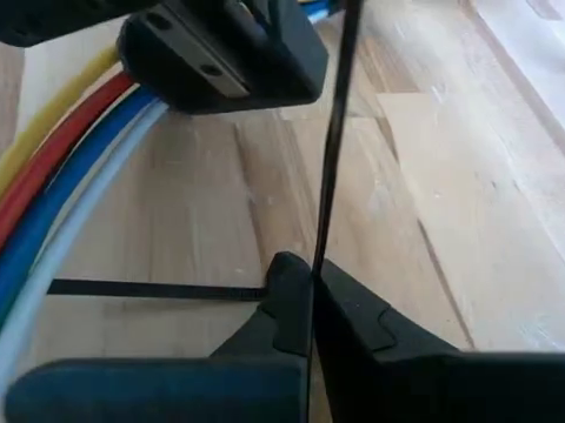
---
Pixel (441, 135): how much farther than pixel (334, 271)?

About 60mm.

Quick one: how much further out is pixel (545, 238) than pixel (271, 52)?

About 51mm.

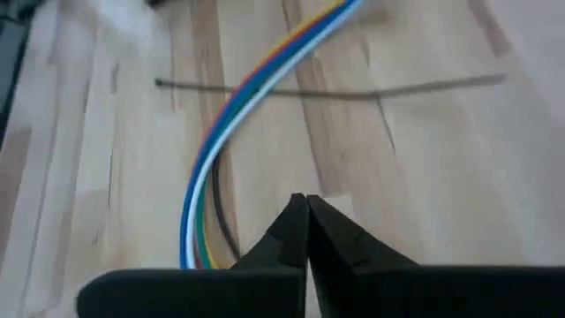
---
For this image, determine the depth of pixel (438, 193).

About 184mm.

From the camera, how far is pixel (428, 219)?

About 181mm.

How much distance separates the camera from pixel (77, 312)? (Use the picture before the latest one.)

About 94mm.

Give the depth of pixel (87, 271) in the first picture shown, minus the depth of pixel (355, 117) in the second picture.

-120mm.

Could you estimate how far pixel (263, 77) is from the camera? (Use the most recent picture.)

About 258mm.

